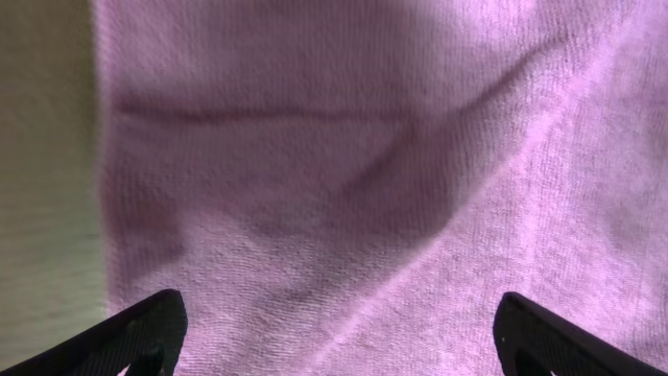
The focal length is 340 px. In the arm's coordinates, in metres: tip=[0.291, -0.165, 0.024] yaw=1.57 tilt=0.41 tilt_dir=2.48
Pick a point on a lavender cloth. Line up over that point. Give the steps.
Lavender cloth: at (383, 161)
Where the gripper would land: (310, 265)
Offset right in the picture ≈ 0.028 m
Offset up in the picture ≈ 0.039 m
Picture right, in the arm's axes = (cos(yaw), sin(yaw)) = (cos(1.57), sin(1.57)) = (0.001, 1.000)
Picture up, in the arm's axes = (-sin(yaw), cos(yaw)) = (-1.000, 0.001)
Move = offset right · picture right + offset up · picture up = 0.028 · (0.001, 1.000) + 0.039 · (-1.000, 0.001) = (-0.039, 0.028) m
Target = tip + move = (0.291, -0.165) + (-0.039, 0.028) = (0.252, -0.137) m
Distance to move = √((-0.039)² + 0.028²) = 0.048 m
Lined up before the move (within 0.02 m)? 0.048 ≥ 0.02, so no
